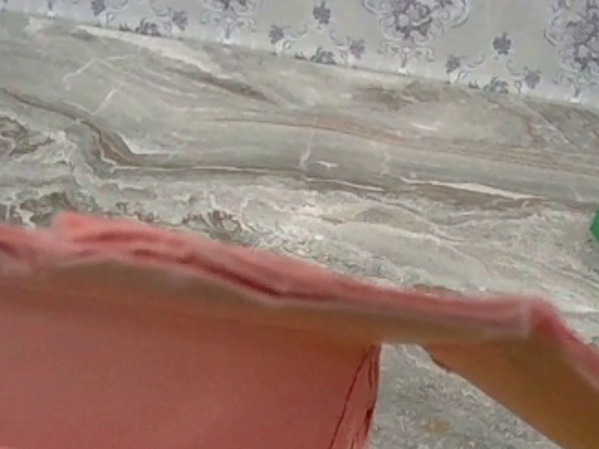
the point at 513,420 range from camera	23.3 centimeters.
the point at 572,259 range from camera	30.6 centimeters.
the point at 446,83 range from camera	43.2 centimeters.
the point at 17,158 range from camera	32.4 centimeters.
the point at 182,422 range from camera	11.3 centimeters.
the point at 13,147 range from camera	33.0 centimeters.
